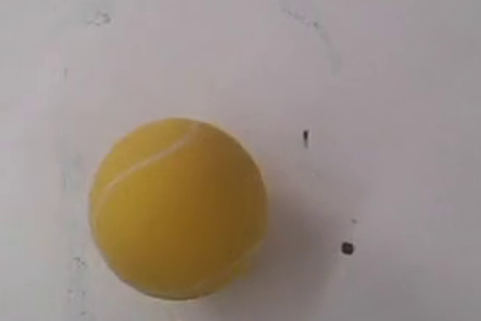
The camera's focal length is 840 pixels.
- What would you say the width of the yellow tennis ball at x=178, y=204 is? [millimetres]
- Just about 57 millimetres.
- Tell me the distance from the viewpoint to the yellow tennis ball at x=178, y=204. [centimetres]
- I'd say 25.1 centimetres.
